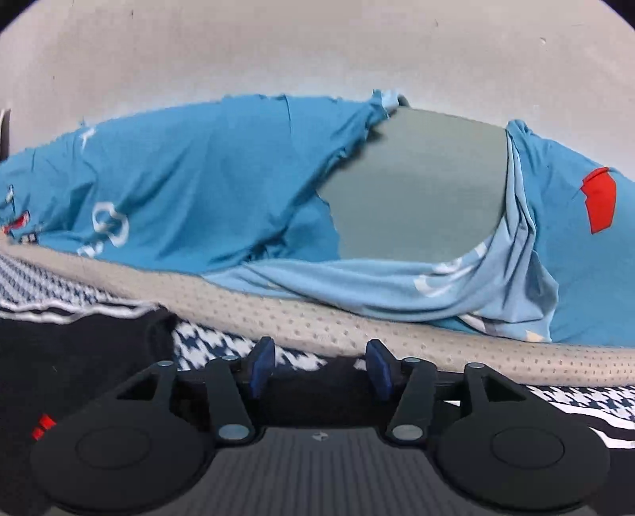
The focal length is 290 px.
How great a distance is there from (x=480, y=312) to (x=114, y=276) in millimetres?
326

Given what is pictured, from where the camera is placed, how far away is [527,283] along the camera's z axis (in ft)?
0.575

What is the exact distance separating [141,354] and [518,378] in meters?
0.263

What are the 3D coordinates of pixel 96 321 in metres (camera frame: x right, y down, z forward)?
(-0.186, 0.038, 0.194)

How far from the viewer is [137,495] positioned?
0.033 metres

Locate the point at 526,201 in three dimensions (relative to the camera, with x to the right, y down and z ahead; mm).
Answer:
(146, -52, 166)

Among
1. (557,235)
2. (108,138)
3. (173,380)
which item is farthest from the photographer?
(108,138)

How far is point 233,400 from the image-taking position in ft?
0.226

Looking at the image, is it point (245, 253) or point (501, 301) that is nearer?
point (501, 301)

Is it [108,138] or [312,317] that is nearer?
[312,317]

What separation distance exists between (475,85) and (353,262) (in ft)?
0.693

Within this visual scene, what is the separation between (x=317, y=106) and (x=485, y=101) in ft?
0.538

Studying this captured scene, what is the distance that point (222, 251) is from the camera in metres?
0.233

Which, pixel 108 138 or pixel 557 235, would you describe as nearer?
pixel 557 235

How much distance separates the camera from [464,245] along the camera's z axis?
19.2cm

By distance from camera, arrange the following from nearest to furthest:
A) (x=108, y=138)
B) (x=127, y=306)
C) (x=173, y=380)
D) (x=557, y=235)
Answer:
(x=173, y=380) < (x=557, y=235) < (x=127, y=306) < (x=108, y=138)

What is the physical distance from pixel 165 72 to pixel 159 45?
0.155 feet

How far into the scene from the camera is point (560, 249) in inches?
6.75

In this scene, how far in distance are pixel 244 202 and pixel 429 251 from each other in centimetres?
14.2

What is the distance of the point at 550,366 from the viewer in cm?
16.6

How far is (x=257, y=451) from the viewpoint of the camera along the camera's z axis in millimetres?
50

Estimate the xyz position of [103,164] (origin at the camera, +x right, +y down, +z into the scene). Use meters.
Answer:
(-0.240, -0.123, 0.248)

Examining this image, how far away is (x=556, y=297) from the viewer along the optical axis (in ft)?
0.542
